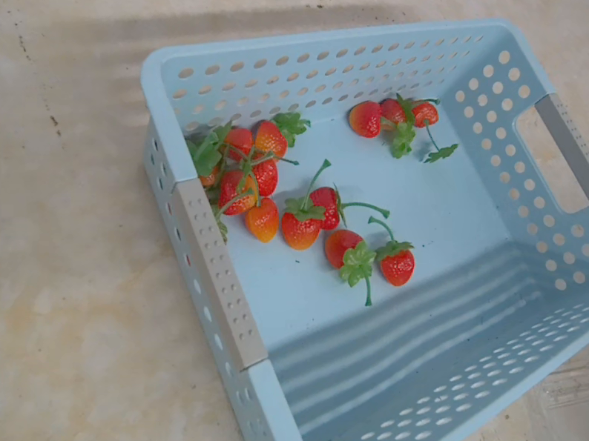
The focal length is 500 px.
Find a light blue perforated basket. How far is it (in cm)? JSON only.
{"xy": [359, 388], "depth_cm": 29.7}
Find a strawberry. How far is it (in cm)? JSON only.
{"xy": [260, 219], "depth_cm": 29.9}
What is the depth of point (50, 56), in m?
0.301
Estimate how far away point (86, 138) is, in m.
0.290
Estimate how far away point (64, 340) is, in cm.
24.7
